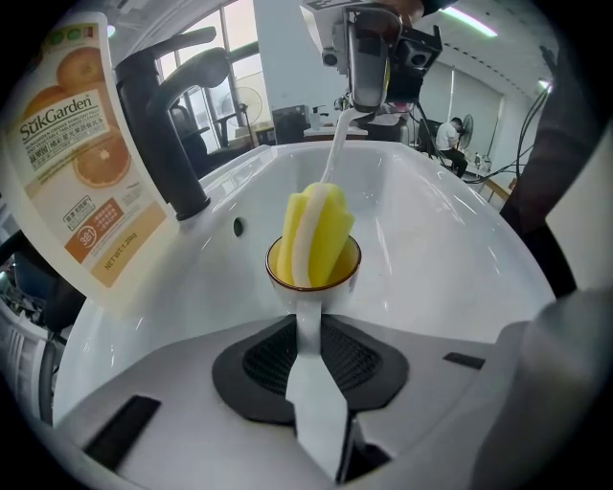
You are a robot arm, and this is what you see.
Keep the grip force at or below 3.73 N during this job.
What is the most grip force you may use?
3.73 N
Distance of the spot at pixel (306, 279) from the lens?
That's 4.2 in.
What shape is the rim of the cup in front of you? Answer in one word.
Round
How far is the small white cup at (330, 295) from me, looking through this camera?
About 4.1 in.
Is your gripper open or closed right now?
Closed, on the white handle
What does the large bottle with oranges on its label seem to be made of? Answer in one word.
Plastic
